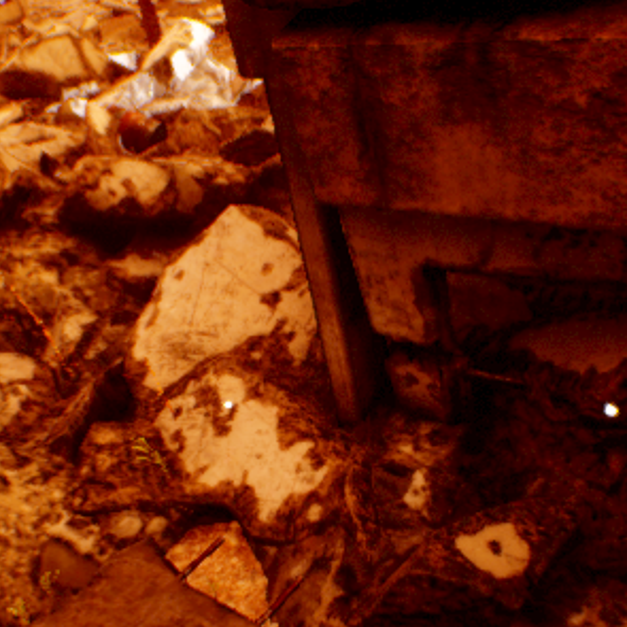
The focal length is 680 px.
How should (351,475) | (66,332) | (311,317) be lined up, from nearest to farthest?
(351,475), (311,317), (66,332)

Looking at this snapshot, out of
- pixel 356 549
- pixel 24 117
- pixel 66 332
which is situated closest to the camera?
pixel 356 549

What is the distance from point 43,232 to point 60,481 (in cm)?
352

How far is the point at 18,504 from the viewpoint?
418cm

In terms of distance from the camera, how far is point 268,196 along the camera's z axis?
8449mm

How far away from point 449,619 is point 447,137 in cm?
207

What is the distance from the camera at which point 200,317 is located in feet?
17.7

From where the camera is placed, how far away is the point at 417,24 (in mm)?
2455

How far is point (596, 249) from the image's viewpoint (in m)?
2.72

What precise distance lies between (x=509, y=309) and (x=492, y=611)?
7.42 feet

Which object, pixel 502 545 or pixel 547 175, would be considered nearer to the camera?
pixel 547 175

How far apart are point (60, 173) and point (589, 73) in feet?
22.8

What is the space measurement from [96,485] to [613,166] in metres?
3.51

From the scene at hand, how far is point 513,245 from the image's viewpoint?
2863mm

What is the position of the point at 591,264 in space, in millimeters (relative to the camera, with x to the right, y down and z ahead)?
(1122, -174, 2787)

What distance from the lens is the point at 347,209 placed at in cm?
318

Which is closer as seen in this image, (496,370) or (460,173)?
(460,173)

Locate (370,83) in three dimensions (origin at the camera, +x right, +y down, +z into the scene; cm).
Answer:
(21, -77, 257)

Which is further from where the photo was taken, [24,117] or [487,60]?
[24,117]

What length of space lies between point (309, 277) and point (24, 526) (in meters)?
2.35

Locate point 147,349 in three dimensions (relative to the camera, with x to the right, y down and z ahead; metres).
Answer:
(-1.28, 0.32, 5.37)

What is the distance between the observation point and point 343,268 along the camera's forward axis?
12.0ft

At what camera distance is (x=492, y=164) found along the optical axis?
8.32 ft
